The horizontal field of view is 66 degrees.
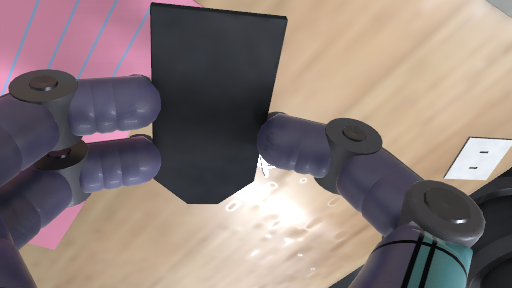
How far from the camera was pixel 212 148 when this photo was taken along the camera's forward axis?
0.091 metres

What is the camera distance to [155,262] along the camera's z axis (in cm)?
18.9

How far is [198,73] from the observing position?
0.078 metres

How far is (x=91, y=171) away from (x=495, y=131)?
152 millimetres

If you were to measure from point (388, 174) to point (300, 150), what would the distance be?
1.8cm

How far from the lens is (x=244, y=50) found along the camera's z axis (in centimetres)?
7.6

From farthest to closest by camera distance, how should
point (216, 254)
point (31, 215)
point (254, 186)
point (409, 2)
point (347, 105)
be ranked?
point (216, 254), point (254, 186), point (347, 105), point (409, 2), point (31, 215)

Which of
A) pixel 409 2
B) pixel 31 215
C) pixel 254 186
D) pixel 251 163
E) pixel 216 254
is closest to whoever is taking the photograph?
pixel 31 215

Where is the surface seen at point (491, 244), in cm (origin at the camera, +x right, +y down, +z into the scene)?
(23.8, 10.2, 39.7)

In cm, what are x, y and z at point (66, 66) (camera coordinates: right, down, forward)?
(-5.6, -2.3, 11.7)

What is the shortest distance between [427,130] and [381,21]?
0.176 ft

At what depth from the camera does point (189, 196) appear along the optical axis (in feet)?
0.331

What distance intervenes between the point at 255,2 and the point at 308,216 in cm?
10.2

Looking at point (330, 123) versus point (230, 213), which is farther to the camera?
point (230, 213)

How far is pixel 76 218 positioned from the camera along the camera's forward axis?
16.3cm

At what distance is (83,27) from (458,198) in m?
0.102

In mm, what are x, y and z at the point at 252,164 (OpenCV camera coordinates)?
(-1, 5, 96)

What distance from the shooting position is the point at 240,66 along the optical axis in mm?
78

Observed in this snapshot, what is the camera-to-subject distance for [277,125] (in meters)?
0.081

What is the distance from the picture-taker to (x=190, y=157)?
92 millimetres

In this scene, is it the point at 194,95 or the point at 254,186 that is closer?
the point at 194,95

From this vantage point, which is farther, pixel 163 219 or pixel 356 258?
pixel 356 258

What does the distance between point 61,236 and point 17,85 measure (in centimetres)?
11.9
